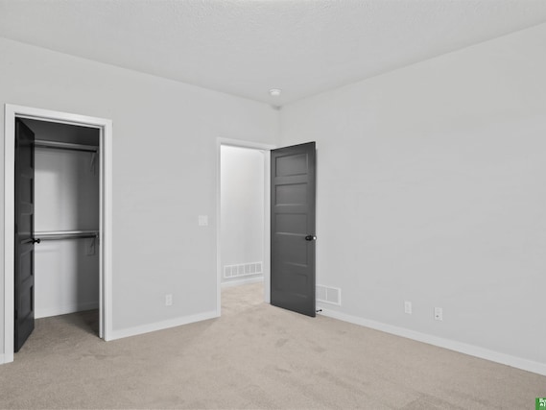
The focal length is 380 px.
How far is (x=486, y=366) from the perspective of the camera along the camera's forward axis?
9.82 ft

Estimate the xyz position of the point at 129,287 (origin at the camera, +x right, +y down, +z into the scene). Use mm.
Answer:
(-1445, 829, 3801)

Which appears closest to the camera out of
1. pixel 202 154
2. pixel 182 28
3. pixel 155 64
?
pixel 182 28

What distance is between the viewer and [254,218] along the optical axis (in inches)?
258

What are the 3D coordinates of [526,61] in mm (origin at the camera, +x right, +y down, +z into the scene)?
(2001, -1129, 2977)

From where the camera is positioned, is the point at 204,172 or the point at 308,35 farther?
the point at 204,172

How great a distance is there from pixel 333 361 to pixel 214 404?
1.10 m

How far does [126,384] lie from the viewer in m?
2.69

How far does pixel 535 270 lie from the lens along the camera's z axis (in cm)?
292

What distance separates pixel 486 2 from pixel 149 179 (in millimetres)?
3261

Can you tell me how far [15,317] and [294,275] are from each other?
2.84 meters

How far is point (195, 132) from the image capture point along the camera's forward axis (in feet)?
14.1

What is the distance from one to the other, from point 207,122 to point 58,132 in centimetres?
165

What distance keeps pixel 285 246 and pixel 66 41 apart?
3.12m

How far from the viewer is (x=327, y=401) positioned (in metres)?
2.44

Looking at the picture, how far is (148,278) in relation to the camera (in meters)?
3.93

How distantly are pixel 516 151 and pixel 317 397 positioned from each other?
8.00ft

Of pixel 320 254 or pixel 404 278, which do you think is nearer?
pixel 404 278

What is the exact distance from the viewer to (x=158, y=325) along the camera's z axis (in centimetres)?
397

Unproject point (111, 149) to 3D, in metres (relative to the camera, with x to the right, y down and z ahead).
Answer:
(-1.57, -0.54, 3.69)

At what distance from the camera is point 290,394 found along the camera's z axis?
100 inches

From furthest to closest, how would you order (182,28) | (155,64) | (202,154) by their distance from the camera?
1. (202,154)
2. (155,64)
3. (182,28)

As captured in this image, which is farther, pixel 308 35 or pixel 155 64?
pixel 155 64
